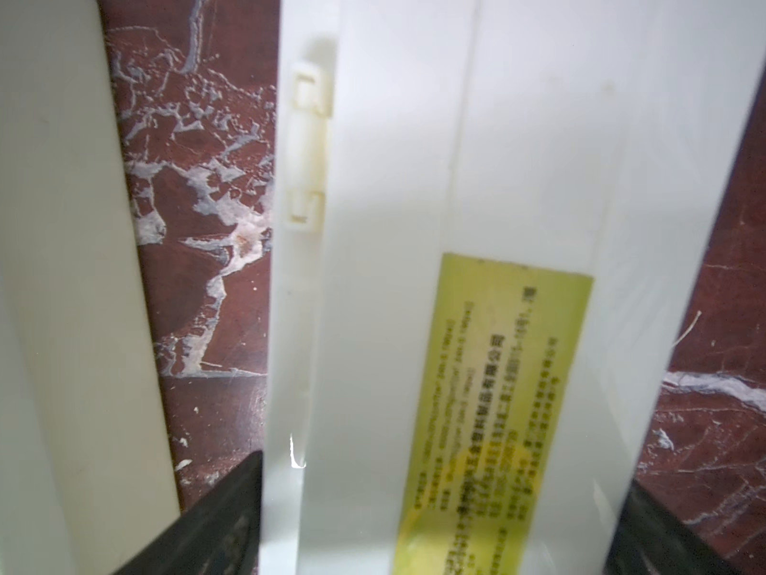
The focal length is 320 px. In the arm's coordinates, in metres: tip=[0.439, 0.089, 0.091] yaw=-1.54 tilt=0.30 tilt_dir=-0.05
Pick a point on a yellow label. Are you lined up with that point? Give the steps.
Yellow label: pixel (510, 312)
Spot straight below the gripper: (426, 467)
Gap right in the picture ≈ 0.017 m
Gap up in the picture ≈ 0.050 m
Picture right, in the arm's axes = (cos(yaw), sin(yaw)) = (cos(-1.54), sin(-1.54)) = (0.031, -1.000)
Picture up, in the arm's axes = (-sin(yaw), cos(yaw)) = (1.000, 0.031)
Move = gap right × picture right + gap up × picture up = 0.017 × (0.031, -1.000) + 0.050 × (1.000, 0.031) = (0.051, -0.015) m
Goal = tip + move = (0.439, 0.089) + (0.051, -0.015) = (0.490, 0.074) m
Distance to move = √(0.051² + (-0.015)²) = 0.053 m
Lined up (within 0.02 m)? 0.053 ≥ 0.02, so no
